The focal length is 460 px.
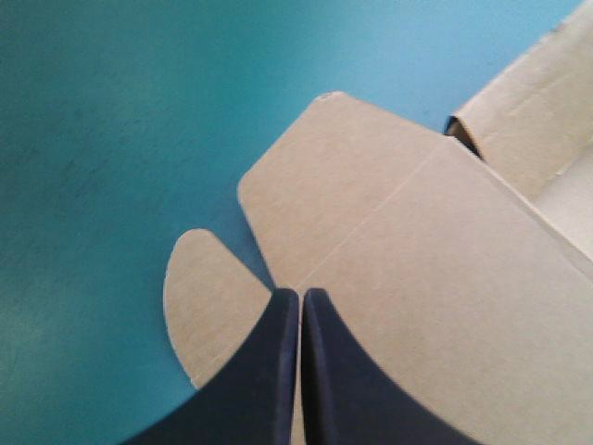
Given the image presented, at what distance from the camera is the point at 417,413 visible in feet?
0.22

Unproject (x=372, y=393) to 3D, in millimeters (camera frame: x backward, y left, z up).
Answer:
(-73, -12, -31)

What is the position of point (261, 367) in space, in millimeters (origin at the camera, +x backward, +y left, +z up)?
(-81, 6, -29)

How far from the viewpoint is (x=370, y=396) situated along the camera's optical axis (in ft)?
0.24

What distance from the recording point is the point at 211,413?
6.6 centimetres

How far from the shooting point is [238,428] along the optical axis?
0.06m

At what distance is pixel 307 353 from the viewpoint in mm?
96

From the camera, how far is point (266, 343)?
0.09 m

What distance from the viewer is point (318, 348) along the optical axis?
8.9cm

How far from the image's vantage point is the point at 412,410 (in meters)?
0.07
